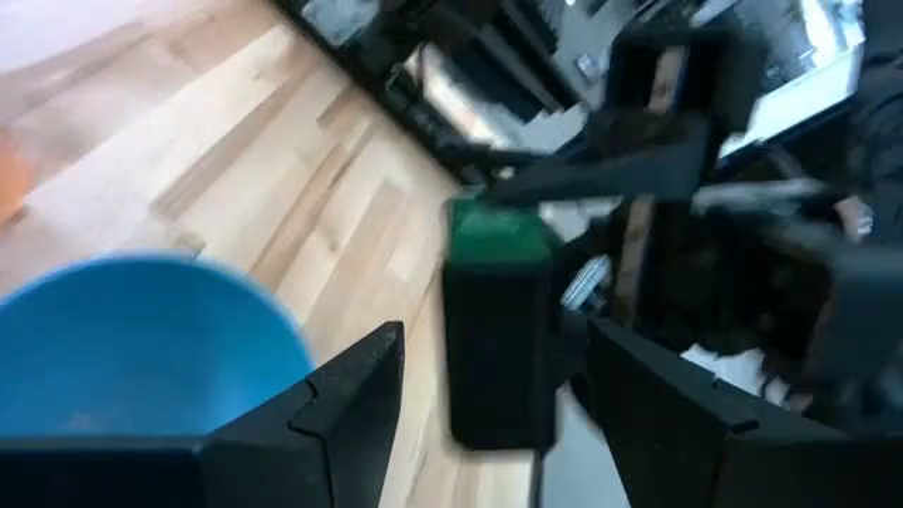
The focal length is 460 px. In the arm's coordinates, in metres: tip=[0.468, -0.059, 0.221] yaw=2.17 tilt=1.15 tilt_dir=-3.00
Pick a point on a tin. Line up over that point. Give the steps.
Tin: pixel (497, 325)
Spot straight below the gripper: (497, 338)
Error right in the picture: about 0.000 m
Error up in the picture: about 0.004 m
Picture right, in the arm's axes = (cos(yaw), sin(yaw)) = (cos(2.17), sin(2.17)) = (-0.564, 0.826)
Picture up, in the arm's axes = (-sin(yaw), cos(yaw)) = (-0.826, -0.564)
Move = error right * picture right + error up * picture up = 0.000 * (-0.564, 0.826) + 0.004 * (-0.826, -0.564) = (-0.003, -0.002) m
Goal = tip + move = (0.468, -0.059) + (-0.003, -0.002) = (0.465, -0.061) m
Distance to move = sqrt((-0.003)^2 + (-0.002)^2) = 0.004 m
Lined up before the move (within 0.02 m)? 0.004 < 0.02, so yes
